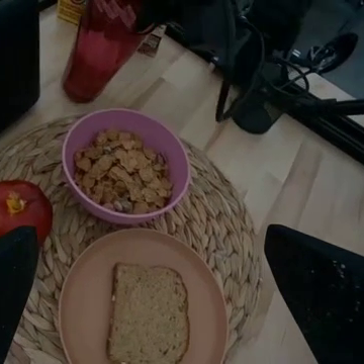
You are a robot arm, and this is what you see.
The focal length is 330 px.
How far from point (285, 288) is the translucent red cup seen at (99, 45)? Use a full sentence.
The vector from the translucent red cup seen at (99, 45) to point (285, 288) has a length of 40 cm.
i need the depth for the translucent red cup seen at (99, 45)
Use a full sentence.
The translucent red cup seen at (99, 45) has a depth from the camera of 41 cm.
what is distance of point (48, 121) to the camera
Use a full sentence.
Measured from the camera, point (48, 121) is 45 cm away.
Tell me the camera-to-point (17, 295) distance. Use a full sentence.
From where the picture was taken, point (17, 295) is about 8 cm away.
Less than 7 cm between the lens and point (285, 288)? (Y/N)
N
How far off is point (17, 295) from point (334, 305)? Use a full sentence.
From point (334, 305) to point (17, 295) it is 8 cm.
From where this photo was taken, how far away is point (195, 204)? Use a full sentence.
The camera is separated from point (195, 204) by 47 cm.
